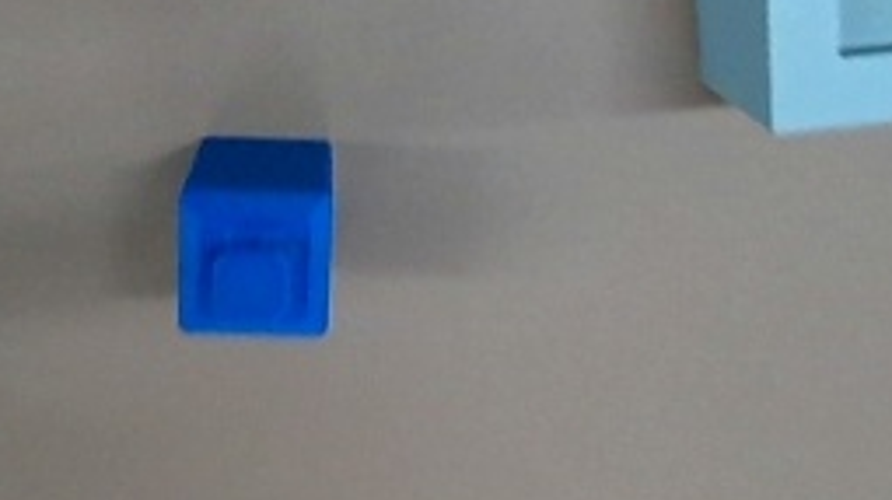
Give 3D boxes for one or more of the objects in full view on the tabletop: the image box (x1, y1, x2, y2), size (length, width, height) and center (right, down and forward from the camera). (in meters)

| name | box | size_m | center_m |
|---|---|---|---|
| blue cube | [178, 136, 336, 339] | [0.047, 0.043, 0.079] | [-0.057, -0.009, 0.426] |

